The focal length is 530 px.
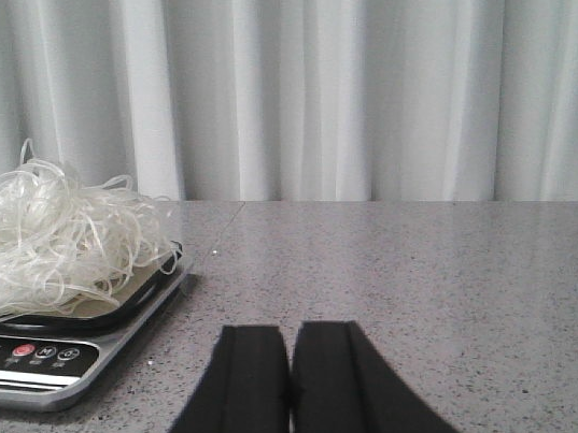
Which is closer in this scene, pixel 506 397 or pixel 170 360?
pixel 506 397

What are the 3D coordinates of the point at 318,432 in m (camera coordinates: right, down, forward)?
(0.004, 0.031, 0.076)

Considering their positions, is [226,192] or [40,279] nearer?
[40,279]

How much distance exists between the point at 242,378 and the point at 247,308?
33.3 cm

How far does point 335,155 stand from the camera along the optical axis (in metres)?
0.729

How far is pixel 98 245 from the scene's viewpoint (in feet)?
1.119

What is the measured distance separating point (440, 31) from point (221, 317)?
48.0cm

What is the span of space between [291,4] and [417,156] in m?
0.260

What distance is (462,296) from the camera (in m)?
0.435

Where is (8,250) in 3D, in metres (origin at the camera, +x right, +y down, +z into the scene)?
(-0.176, 0.022, 0.331)

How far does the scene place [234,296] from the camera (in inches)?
17.26

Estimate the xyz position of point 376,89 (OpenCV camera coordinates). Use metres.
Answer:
(0.114, -0.166, 0.700)

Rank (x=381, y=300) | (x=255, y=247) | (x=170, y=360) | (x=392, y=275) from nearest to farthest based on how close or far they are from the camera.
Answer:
(x=170, y=360) < (x=381, y=300) < (x=392, y=275) < (x=255, y=247)

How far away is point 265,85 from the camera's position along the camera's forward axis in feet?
2.318

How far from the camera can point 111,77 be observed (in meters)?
0.753

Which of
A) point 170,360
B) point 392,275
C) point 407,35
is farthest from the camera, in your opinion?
point 407,35

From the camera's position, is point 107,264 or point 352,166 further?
point 352,166

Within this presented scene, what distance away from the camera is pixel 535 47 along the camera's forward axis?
672 millimetres

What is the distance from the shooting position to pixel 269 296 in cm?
43.8

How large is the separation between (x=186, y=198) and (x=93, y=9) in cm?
28.2

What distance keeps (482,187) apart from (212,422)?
2.305 ft

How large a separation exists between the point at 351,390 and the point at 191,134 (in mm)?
694

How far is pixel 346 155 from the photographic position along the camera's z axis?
0.717 m
